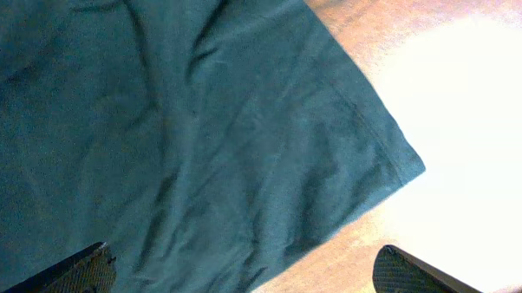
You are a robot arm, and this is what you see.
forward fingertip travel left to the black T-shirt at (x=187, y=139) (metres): 0.16
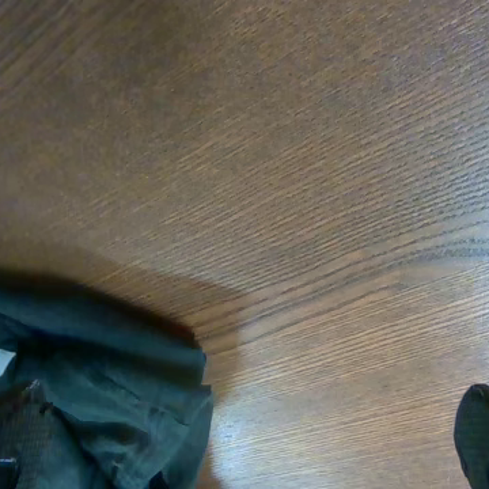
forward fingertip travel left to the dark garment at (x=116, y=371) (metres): 0.14
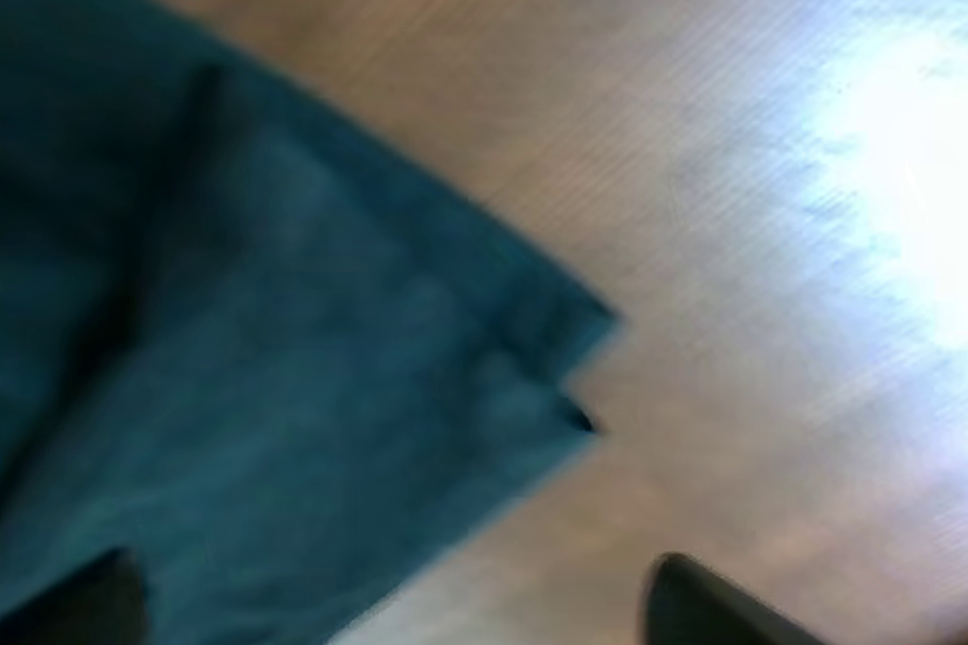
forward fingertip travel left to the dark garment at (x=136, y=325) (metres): 0.10
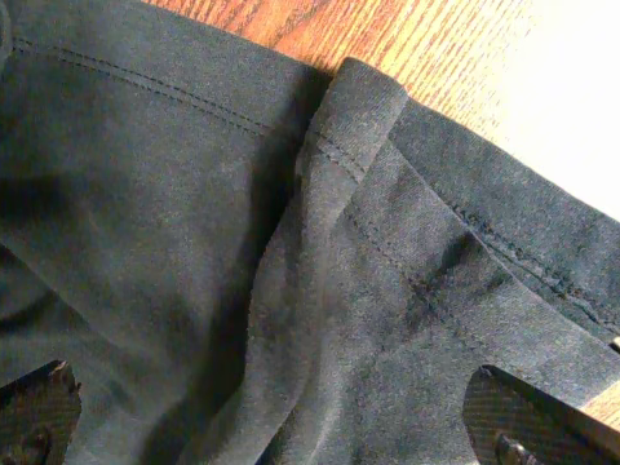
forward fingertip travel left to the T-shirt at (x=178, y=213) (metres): 0.06
